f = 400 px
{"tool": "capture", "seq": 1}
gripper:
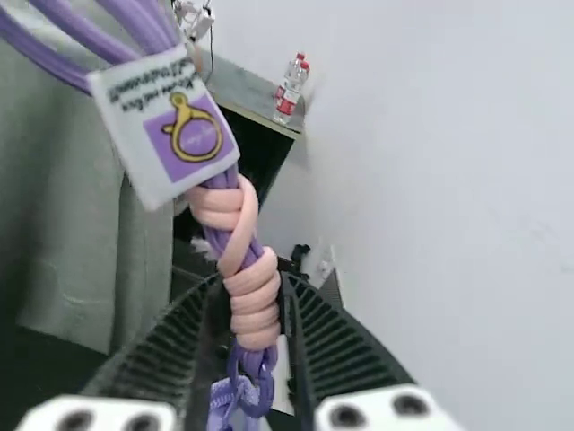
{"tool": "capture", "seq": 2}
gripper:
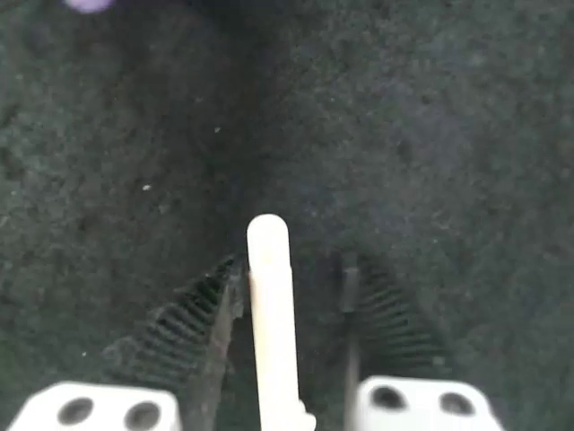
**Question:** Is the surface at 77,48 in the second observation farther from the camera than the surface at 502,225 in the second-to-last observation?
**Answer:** nope

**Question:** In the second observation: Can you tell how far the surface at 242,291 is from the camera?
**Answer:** roughly 11.9 cm

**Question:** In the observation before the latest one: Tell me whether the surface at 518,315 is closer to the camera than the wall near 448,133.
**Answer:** yep

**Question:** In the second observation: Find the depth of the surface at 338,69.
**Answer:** roughly 10.8 cm

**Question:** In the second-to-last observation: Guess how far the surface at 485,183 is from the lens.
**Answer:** roughly 82.9 cm

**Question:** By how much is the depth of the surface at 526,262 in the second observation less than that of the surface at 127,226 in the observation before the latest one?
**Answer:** 36.4 cm

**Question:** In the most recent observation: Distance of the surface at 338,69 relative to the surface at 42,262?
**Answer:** roughly 10.1 cm

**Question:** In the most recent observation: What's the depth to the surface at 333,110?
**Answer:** roughly 11.1 cm

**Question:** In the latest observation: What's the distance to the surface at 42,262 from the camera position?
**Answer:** roughly 11.9 cm

